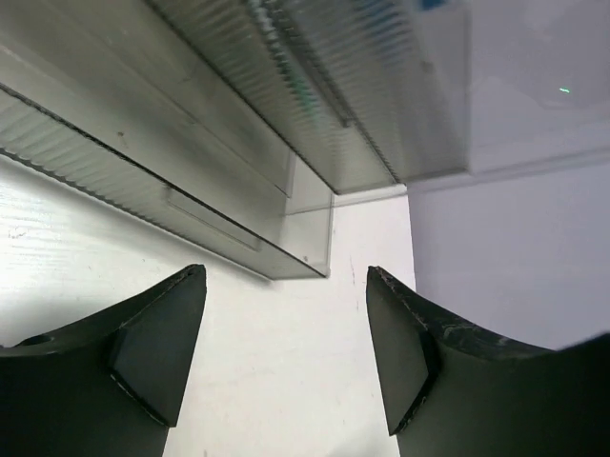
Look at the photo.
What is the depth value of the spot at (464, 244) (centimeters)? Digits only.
69.3
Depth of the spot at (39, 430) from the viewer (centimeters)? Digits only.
6.0
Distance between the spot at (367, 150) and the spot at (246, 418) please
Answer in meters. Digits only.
0.208
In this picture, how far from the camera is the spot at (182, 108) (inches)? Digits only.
9.6
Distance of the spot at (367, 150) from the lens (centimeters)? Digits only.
24.8
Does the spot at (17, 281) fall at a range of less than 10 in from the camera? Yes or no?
yes
